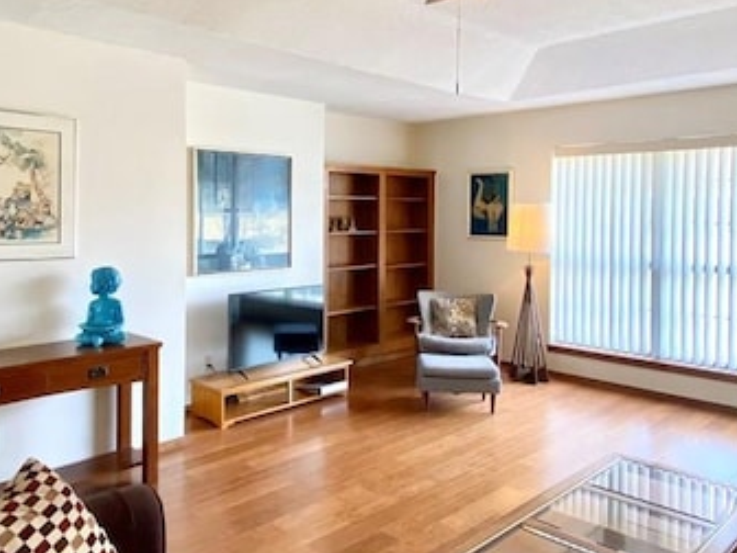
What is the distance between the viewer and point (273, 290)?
15.2 feet

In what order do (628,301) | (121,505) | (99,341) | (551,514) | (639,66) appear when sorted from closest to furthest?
(121,505) → (551,514) → (99,341) → (639,66) → (628,301)

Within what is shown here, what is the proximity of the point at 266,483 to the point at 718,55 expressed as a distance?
151 inches

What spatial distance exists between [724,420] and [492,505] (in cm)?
239

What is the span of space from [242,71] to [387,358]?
327cm

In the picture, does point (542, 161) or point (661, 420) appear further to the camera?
point (542, 161)

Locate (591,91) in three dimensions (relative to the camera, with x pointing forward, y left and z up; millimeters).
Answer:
(4842, -1684, 1445)

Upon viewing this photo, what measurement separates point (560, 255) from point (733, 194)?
1.41 m

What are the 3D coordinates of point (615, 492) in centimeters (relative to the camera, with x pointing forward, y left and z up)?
(273, -99, -87)

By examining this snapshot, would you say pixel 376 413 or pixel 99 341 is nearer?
pixel 99 341

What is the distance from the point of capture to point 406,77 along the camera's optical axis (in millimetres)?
4210

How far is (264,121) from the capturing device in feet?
15.5

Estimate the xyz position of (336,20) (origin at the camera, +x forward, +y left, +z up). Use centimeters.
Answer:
(338, 19, 145)

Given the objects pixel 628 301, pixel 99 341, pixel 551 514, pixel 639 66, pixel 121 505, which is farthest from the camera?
pixel 628 301

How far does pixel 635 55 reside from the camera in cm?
431

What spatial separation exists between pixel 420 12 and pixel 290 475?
107 inches

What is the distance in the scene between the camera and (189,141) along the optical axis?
13.9 feet

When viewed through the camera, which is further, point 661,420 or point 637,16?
point 661,420

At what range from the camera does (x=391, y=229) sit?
6.31 m

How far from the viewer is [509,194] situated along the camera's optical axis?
19.3 feet

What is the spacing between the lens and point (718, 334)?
4967 mm

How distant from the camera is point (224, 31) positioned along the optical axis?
3.10m

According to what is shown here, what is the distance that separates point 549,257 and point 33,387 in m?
4.41
